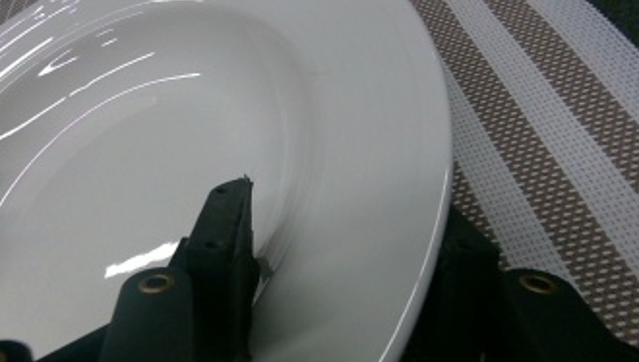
Please tell me the depth of the surface at (188, 287) as seen from the camera.
a. 4.2 cm
b. 1.7 cm
c. 6.6 cm
d. 2.7 cm
Answer:
c
is the surface at (366, 16) further away than 20 cm from cam
a. No
b. Yes
Answer:
a
does the surface at (547, 24) sit further than 30 cm away from the lens
a. No
b. Yes
Answer:
a
By how much does the camera's distance to the surface at (152, 225) exceed its distance to the surface at (237, 192)?
a. 4.2 cm
b. 6.5 cm
c. 10.0 cm
Answer:
a
Work out how far the surface at (233, 345) is from the camera's viewpoint.
a. 7.0 cm
b. 1.5 cm
c. 3.3 cm
Answer:
a
Estimate how far from the lens the surface at (591, 241) is.
a. 22.8 cm
b. 10.8 cm
Answer:
b
